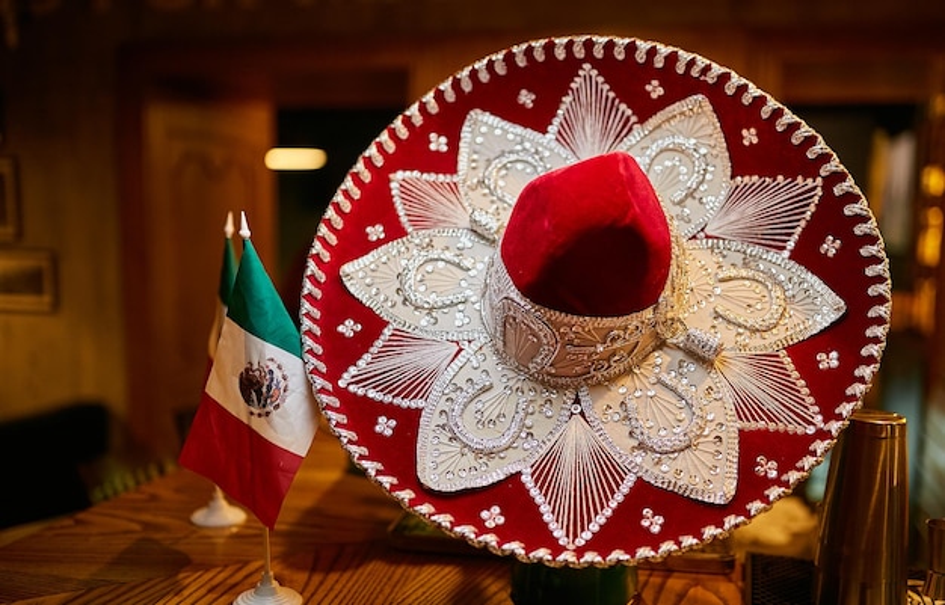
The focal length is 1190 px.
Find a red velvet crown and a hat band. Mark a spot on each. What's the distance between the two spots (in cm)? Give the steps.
Red velvet crown: at (589, 239), depth ≈ 95.8 cm
Hat band: at (563, 337), depth ≈ 102.8 cm
Gap in the image plane ≈ 8.3 cm
Depth gap = 102.8 - 95.8 = 7.0 cm
Straight-line distance = sqrt(gap in the image plane^2 + depth gap^2) = sqrt(8.3^2 + 7.0^2) = 10.9 cm
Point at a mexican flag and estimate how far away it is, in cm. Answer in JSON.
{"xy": [252, 397], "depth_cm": 112.4}
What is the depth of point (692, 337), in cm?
106.9
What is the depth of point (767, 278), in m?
1.09
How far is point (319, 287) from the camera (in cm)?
111.2
